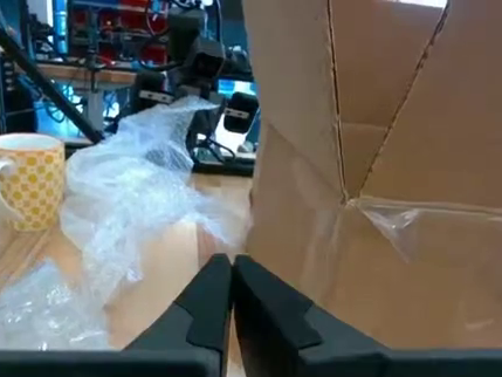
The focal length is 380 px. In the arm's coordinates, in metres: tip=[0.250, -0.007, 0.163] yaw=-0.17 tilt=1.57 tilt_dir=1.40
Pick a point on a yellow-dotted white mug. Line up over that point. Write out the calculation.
Yellow-dotted white mug: pixel (31, 176)
Going straight down, the gripper lands: below the image
Offset right in the image ≈ -0.193 m
Offset up in the image ≈ 0.301 m
Image right, in the arm's axes = (cos(yaw), sin(yaw)) = (cos(-0.17), sin(-0.17)) = (0.986, -0.169)
Image up, in the arm's axes = (-sin(yaw), cos(yaw)) = (0.169, 0.986)
Move = offset right × image right + offset up × image up = -0.193 × (0.986, -0.169) + 0.301 × (0.169, 0.986) = (-0.139, 0.329) m
Goal = tip + move = (0.250, -0.007) + (-0.139, 0.329) = (0.111, 0.322) m
Length of the move = √((-0.139)² + 0.329²) = 0.357 m
Lined up before moving (within 0.02 m)? 0.357 ≥ 0.02, so no
